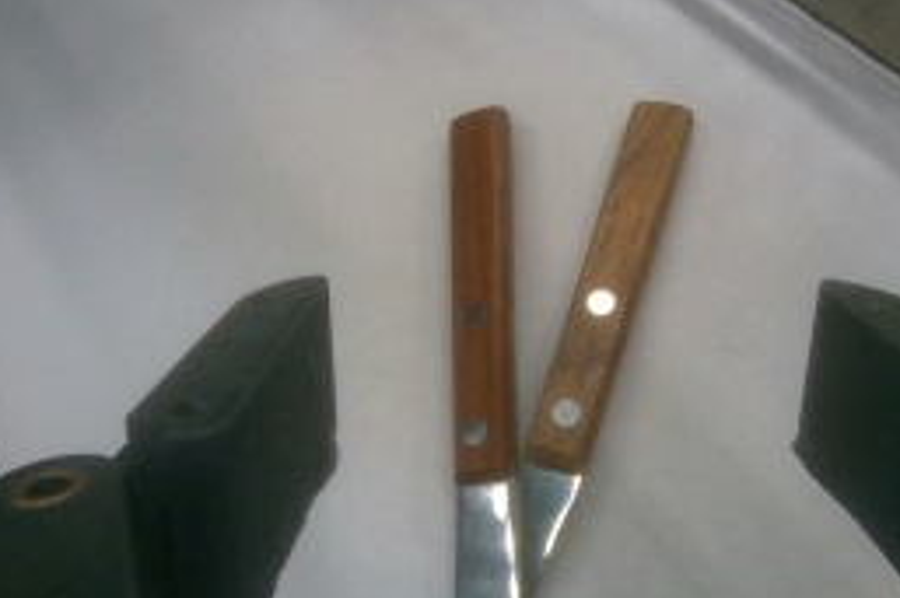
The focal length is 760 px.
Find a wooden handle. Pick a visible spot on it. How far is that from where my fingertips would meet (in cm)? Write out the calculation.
Where the fingertips would meet: at (559, 317), depth ≈ 11.2 cm
Wooden handle: at (646, 166), depth ≈ 18.7 cm
Ahead = object depth - fingertip depth = 18.7 - 11.2 = 7.5 cm
Right of the fingertips ≈ 2.7 cm
Down from the fingertips ≈ -3.3 cm
Straight-line distance = √(ahead² + right² + down²) = √(7.5² + 2.7² + (-3.3)²) = 8.6 cm
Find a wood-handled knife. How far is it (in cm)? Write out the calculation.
Location: (488, 550)
Opposite edges: (457, 400), (513, 400)
Span in pixels = 513 - 457 = 56 px
True span ≈ 1.2 cm
Depth = focal length × true span / span in pixels = 760 × 1.2 / 56 = 16.3 cm
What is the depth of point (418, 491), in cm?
16.8
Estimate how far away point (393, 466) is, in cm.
17.2
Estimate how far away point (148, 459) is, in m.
0.066
